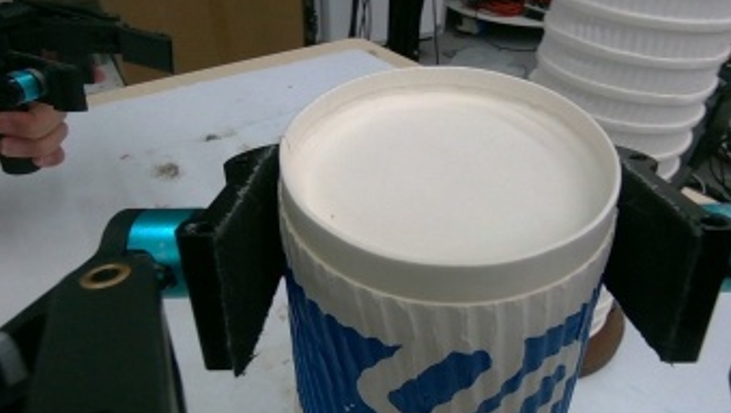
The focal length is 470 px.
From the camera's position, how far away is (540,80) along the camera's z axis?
0.211 metres

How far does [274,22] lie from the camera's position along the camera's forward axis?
198.4cm

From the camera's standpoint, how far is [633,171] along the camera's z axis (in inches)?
3.33

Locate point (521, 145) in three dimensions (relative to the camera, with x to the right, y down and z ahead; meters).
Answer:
(0.030, -0.012, 0.087)

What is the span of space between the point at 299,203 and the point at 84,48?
32.1cm

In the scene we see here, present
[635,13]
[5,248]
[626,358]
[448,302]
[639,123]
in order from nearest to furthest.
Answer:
[448,302]
[635,13]
[639,123]
[626,358]
[5,248]

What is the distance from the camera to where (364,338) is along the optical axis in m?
0.074

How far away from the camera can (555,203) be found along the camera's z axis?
0.250 feet

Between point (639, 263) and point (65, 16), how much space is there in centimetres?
37.3

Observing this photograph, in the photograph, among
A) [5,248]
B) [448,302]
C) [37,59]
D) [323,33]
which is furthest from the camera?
[323,33]

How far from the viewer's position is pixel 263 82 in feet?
1.962

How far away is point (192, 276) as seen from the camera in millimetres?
73

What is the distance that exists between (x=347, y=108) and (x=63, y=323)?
6.0 centimetres

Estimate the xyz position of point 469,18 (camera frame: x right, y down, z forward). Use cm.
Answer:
(64.8, -116.4, 283.0)

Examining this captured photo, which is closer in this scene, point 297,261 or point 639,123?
point 297,261

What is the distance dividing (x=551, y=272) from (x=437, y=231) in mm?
18

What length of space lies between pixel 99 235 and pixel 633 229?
37.8 centimetres

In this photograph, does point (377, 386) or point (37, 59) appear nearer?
point (377, 386)

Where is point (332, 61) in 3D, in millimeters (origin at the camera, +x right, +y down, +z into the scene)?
(-46, -205, 662)

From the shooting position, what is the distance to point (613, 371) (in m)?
0.269

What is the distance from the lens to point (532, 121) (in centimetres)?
9.2

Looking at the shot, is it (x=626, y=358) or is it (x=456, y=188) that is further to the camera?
(x=626, y=358)

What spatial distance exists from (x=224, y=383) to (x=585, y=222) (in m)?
0.245
